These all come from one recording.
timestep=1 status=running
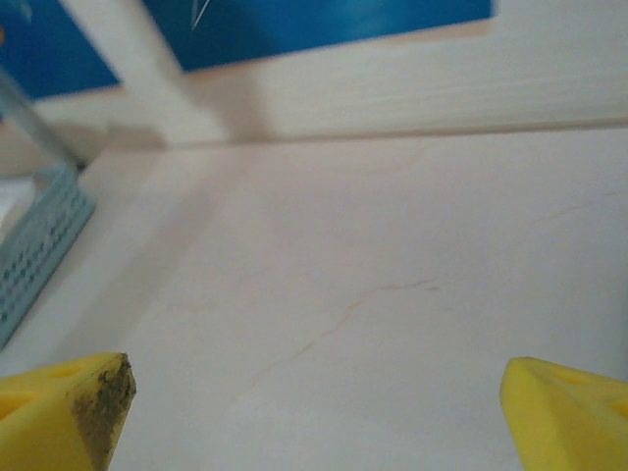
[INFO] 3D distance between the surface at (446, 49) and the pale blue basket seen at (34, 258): 60.5 cm
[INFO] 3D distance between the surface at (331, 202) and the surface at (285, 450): 27.6 cm
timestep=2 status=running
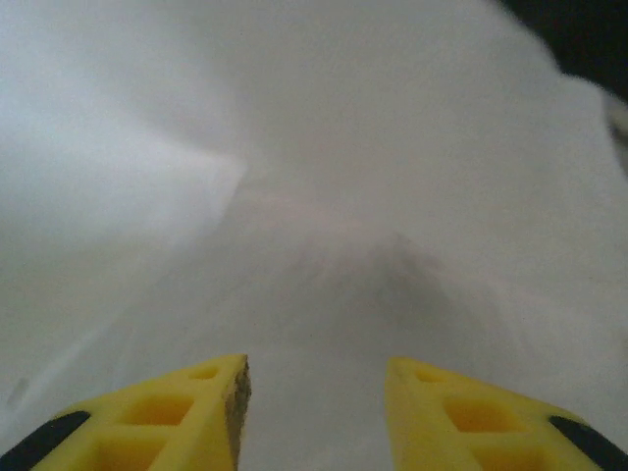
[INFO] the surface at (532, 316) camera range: 22.6 cm
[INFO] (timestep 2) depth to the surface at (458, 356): 19.9 cm
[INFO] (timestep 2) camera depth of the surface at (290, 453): 15.4 cm
